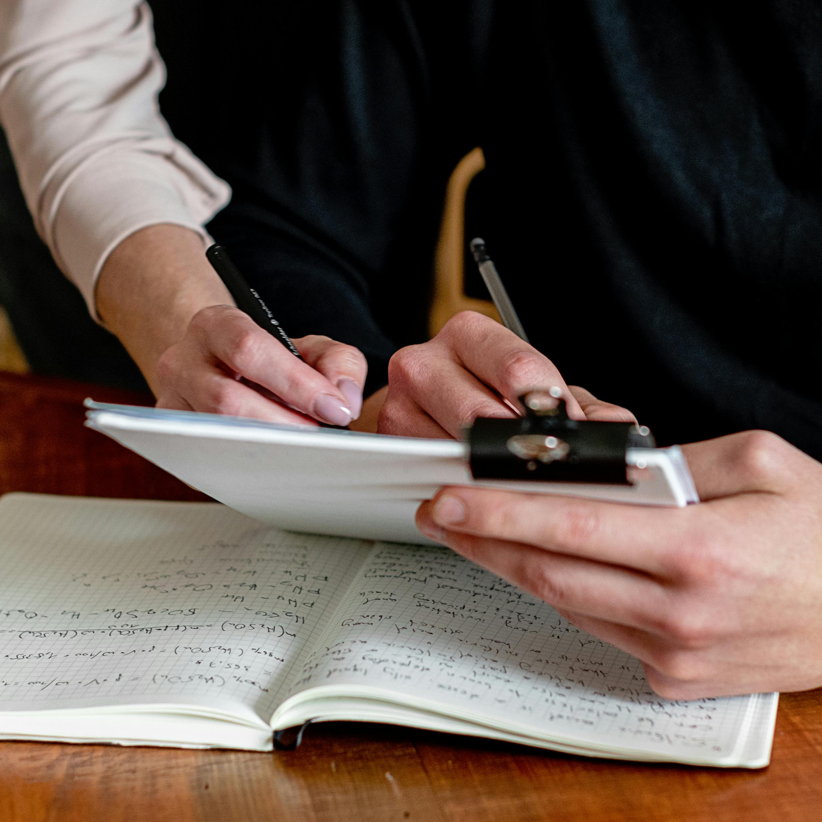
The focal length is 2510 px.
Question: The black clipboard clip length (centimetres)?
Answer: roughly 5.9 cm

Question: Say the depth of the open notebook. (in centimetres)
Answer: roughly 89.7 cm

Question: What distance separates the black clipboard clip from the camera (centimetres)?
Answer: roughly 78.9 cm

